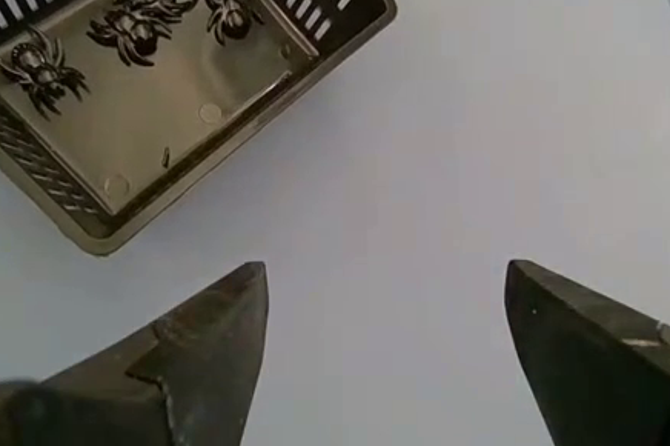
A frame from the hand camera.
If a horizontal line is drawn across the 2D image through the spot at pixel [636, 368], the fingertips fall above it.
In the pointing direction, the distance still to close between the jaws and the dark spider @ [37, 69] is 4.6 in.
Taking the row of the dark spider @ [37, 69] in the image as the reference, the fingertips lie below it.
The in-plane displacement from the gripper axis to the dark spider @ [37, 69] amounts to 5.3 in left and 1.5 in up.
